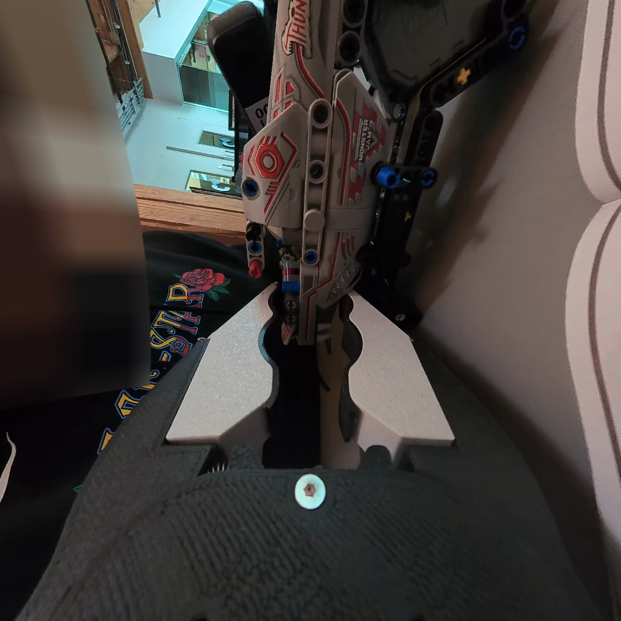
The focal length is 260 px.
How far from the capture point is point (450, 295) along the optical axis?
4.58 inches

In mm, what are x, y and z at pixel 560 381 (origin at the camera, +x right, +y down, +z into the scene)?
(70, 20, 72)

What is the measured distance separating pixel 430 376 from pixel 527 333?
35mm

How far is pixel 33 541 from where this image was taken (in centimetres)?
19.0

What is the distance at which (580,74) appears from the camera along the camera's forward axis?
69 millimetres

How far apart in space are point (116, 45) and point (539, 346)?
19.810 ft

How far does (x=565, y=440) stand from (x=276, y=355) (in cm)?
29.7

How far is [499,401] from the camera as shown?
8.9 cm

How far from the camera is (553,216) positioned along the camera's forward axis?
0.250 feet

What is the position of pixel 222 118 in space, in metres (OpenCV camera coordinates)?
(-1.531, -3.316, 4.508)

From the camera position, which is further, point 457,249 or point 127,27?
point 127,27

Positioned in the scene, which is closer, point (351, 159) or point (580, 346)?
point (580, 346)

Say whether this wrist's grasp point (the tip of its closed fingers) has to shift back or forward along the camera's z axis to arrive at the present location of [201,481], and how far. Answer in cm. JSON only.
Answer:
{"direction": "back", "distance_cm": 10.2}

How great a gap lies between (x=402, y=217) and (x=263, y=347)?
0.08 m

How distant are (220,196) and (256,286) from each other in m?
0.71

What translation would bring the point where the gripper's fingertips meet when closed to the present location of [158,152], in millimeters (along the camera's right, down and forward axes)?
(-2221, -2296, 3658)

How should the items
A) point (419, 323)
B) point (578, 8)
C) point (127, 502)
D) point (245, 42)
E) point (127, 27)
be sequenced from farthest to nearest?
point (127, 27) > point (245, 42) > point (419, 323) > point (578, 8) > point (127, 502)

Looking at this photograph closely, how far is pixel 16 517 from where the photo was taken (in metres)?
0.19

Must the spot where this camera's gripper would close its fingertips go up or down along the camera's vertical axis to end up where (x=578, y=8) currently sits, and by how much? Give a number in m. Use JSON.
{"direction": "up", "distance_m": 0.071}

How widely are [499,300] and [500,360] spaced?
21 mm

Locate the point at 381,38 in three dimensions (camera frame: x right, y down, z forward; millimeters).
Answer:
(22, -86, 83)

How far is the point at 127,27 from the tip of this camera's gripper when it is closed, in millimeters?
6068

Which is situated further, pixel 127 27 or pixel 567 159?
pixel 127 27

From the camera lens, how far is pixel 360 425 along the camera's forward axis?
7.1 cm

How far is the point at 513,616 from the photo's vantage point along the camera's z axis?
0.04 metres

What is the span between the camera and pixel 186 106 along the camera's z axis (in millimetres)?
4487

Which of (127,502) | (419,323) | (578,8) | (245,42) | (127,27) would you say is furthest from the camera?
(127,27)
